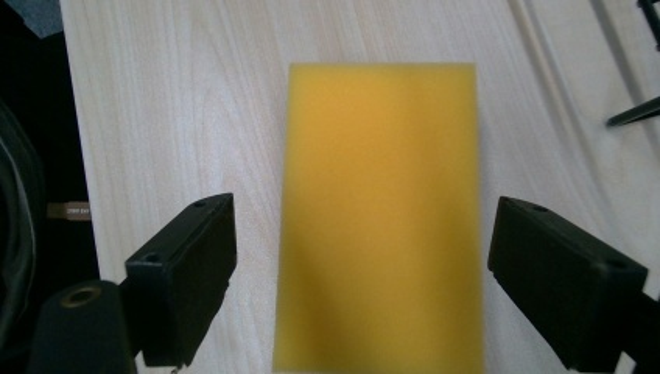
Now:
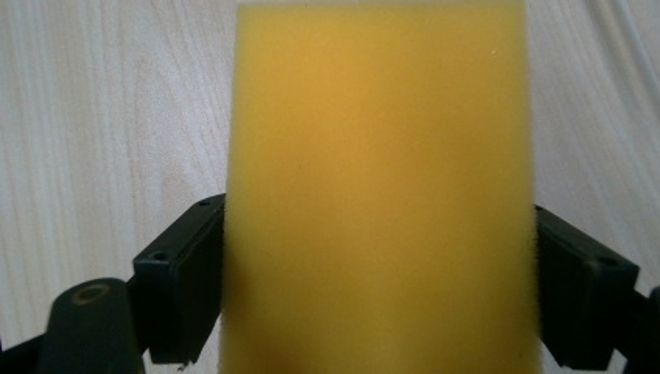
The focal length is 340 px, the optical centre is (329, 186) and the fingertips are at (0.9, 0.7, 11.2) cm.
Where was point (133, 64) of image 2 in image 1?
[201, 97]
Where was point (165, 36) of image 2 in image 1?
[225, 76]
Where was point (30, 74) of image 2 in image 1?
[125, 101]
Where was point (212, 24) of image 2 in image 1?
[259, 66]
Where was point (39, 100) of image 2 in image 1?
[131, 121]
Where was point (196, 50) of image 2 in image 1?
[248, 87]
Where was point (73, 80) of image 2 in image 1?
[157, 107]
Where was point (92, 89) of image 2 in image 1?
[171, 114]
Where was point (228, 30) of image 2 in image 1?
[271, 71]
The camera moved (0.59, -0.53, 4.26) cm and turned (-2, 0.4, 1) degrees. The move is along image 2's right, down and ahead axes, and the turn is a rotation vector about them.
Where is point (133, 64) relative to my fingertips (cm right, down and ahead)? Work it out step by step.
Match in image 1: (201, 97)
Lens distortion: small
Corrected for the turn = (201, 97) rotated by (2, -0.4, -1) degrees = (195, 86)
Parallax in x = 195 - 133 = 62 px
Pixels from centre = 195 - 329 = -134 px
Depth = (focal length * move right - pixels from centre * move ahead) / parallax = (340 * 0.59 - (-134) * 4.26) / 62 = (200.6 - (-570.84)) / 62 = 771.44 / 62 = 12.4 cm
Right of the camera = (x - centre x) * depth / focal length = (133 - 329) * 12.4 / 340 = -7.1 cm
Down from the camera = (y - centre y) * depth / focal length = (64 - 186) * 12.4 / 340 = -4.4 cm
From the fingertips = (right, down, depth) - fingertips = (-7.1, -4.4, 12.4) - (0.9, 0.7, 11.2) = (-8.0, -5.1, 1.2) cm
Would the fingertips close on that exact spot? no
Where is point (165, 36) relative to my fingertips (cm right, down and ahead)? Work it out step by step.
Match in image 1: (225, 76)
Lens distortion: small
Corrected for the turn = (225, 76) rotated by (2, -0.4, -1) degrees = (219, 64)
Parallax in x = 219 - 165 = 54 px
Pixels from centre = 219 - 329 = -110 px
Depth = (focal length * move right - pixels from centre * move ahead) / parallax = (340 * 0.59 - (-110) * 4.26) / 54 = (200.6 - (-468.6)) / 54 = 669.2 / 54 = 12.4 cm
Right of the camera = (x - centre x) * depth / focal length = (165 - 329) * 12.4 / 340 = -6.0 cm
Down from the camera = (y - centre y) * depth / focal length = (36 - 186) * 12.4 / 340 = -5.5 cm
From the fingertips = (right, down, depth) - fingertips = (-6.0, -5.5, 12.4) - (0.9, 0.7, 11.2) = (-6.9, -6.2, 1.2) cm
Would the fingertips close on that exact spot? no
